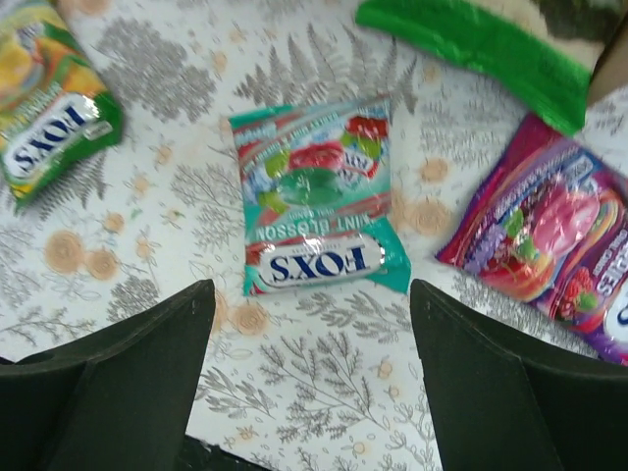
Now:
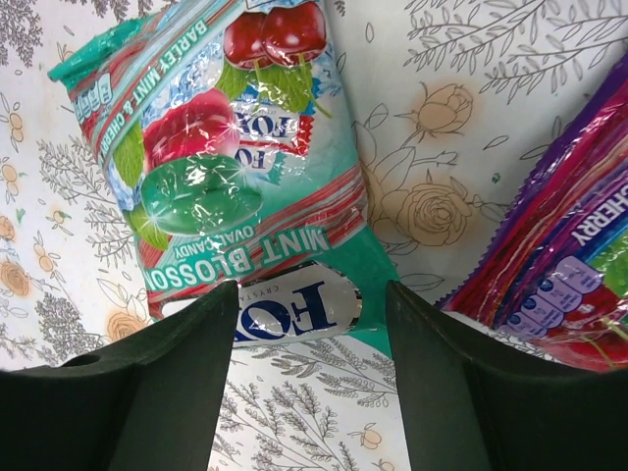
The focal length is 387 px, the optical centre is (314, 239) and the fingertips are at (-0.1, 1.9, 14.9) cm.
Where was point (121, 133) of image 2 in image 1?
[275, 151]
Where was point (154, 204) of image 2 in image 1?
[285, 188]
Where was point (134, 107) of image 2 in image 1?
[289, 140]
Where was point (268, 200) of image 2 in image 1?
[346, 197]
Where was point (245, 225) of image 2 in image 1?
[331, 207]
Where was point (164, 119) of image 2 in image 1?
[306, 148]
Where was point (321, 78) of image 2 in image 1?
[383, 148]
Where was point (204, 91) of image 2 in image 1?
[332, 141]
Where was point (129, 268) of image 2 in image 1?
[222, 252]
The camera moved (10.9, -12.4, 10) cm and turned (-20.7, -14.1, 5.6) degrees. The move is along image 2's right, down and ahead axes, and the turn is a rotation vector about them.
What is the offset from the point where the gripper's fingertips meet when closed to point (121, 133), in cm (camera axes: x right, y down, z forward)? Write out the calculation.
Same point in image 1: (275, 151)
Lens distortion: small
Without the rotation = (275, 151) rotated by (20.7, 14.1, -5.6) degrees = (356, -18)
Disparity in x = 356 − 121 = 235 px
Pixels from centre = 356 − 314 = 42 px
Depth = (focal length × move right − pixels from centre × move ahead) / disparity = (387 × 10.9 − 42 × 10) / 235 = (4218.3 − 420) / 235 = 3798.3 / 235 = 16.2 cm
Right of the camera = (x − centre x) × depth / focal length = (121 − 314) × 16.2 / 387 = -8.1 cm
Down from the camera = (y − centre y) × depth / focal length = (133 − 239) × 16.2 / 387 = -4.4 cm
Offset = (right, down, depth) − fingertips = (-8.1, -4.4, 16.2) − (-0.1, 1.9, 14.9) = (-8.0, -6.3, 1.3) cm
If I closed now, would that point be between the fingertips? no
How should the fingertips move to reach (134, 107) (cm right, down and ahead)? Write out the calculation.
Same point in image 1: (289, 140)
Lens distortion: small
Without the rotation = (289, 140) rotated by (20.7, 14.1, -5.6) degrees = (371, -37)
Disparity in x = 371 − 134 = 237 px
Pixels from centre = 371 − 314 = 57 px
Depth = (focal length × move right − pixels from centre × move ahead) / disparity = (387 × 10.9 − 57 × 10) / 237 = (4218.3 − 570) / 237 = 3648.3 / 237 = 15.4 cm
Right of the camera = (x − centre x) × depth / focal length = (134 − 314) × 15.4 / 387 = -7.2 cm
Down from the camera = (y − centre y) × depth / focal length = (107 − 239) × 15.4 / 387 = -5.3 cm
Offset = (right, down, depth) − fingertips = (-7.2, -5.3, 15.4) − (-0.1, 1.9, 14.9) = (-7.1, -7.2, 0.5) cm
If I closed now, would that point be between the fingertips? no
